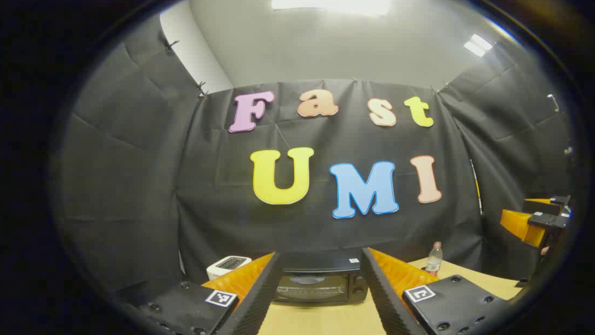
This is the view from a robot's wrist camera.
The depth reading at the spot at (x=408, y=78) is 207.1cm.
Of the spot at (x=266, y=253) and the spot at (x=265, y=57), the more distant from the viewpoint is the spot at (x=265, y=57).
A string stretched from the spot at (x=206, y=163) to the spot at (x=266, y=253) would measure 70.7cm.
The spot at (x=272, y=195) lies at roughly 87.3cm from the camera.
